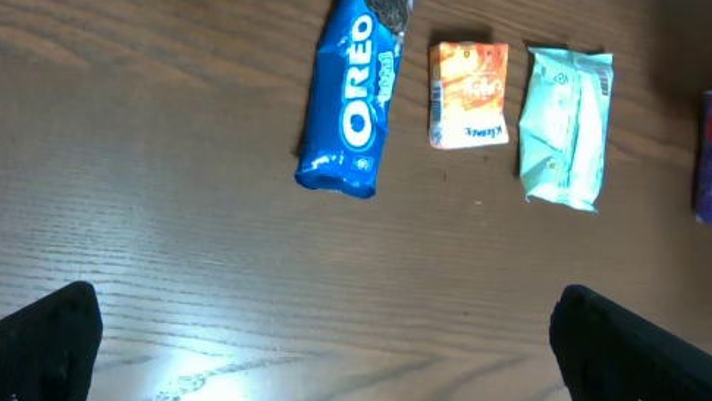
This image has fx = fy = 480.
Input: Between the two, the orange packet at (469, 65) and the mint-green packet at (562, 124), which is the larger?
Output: The mint-green packet is physically larger.
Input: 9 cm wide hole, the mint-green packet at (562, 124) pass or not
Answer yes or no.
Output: yes
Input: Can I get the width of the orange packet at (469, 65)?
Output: 5.0 cm, roughly.
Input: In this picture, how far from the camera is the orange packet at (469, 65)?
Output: About 33.0 cm from the camera.
